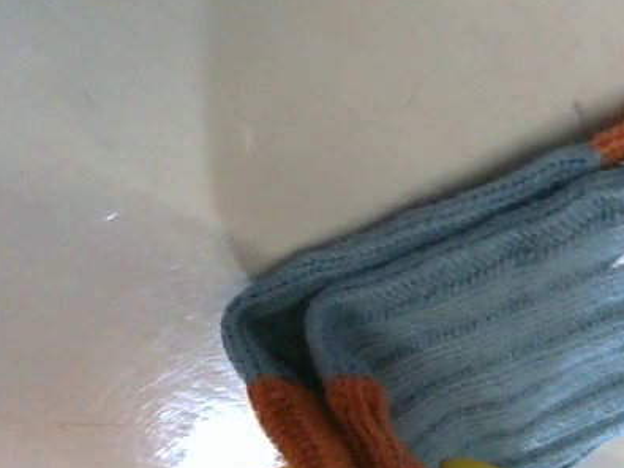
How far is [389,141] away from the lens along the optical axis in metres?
0.073

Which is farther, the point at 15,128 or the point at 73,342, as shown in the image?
the point at 73,342

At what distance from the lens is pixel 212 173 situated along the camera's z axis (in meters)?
0.073

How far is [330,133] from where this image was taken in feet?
0.233

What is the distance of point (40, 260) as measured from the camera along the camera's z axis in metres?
0.078

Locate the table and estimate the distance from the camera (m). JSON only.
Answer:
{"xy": [57, 117], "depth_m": 0.065}

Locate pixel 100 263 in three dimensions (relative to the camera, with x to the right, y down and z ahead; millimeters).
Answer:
(-26, 4, 80)

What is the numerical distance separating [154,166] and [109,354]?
0.036 meters

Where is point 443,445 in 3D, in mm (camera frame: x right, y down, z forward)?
(23, 37, 106)

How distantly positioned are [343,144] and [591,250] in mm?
39

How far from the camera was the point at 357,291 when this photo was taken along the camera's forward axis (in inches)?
3.25

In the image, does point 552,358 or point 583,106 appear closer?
point 583,106

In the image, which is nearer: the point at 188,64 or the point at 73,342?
the point at 188,64

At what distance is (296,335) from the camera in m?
0.089

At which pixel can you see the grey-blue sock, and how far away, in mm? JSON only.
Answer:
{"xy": [578, 291], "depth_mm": 89}

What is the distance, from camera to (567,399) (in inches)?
4.28

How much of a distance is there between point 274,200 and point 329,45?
0.069 feet

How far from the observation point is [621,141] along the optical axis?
0.246 ft
